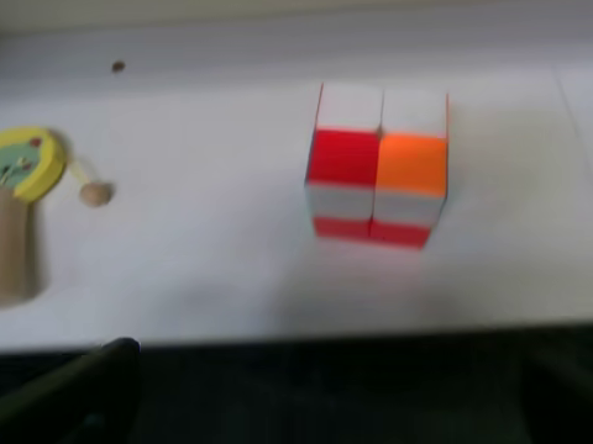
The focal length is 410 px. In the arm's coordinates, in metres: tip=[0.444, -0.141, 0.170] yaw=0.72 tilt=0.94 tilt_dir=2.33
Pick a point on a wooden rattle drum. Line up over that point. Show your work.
Wooden rattle drum: pixel (5, 196)
Spot straight below the gripper: (350, 391)
Gap right in the picture ≈ -0.175 m
Gap up in the picture ≈ 0.083 m
Picture right, in the arm's axes = (cos(yaw), sin(yaw)) = (cos(0.72), sin(0.72)) = (0.752, 0.659)
Picture up, in the arm's axes = (-sin(yaw), cos(yaw)) = (-0.659, 0.752)
Move = gap right * picture right + gap up * picture up = -0.175 * (0.752, 0.659) + 0.083 * (-0.659, 0.752) = (-0.186, -0.053) m
Target = tip + move = (0.444, -0.141) + (-0.186, -0.053) = (0.258, -0.194) m
Length of the move = sqrt((-0.186)^2 + (-0.053)^2) = 0.193 m
Lined up before moving (within 0.02 m)? 0.193 >= 0.02, so no
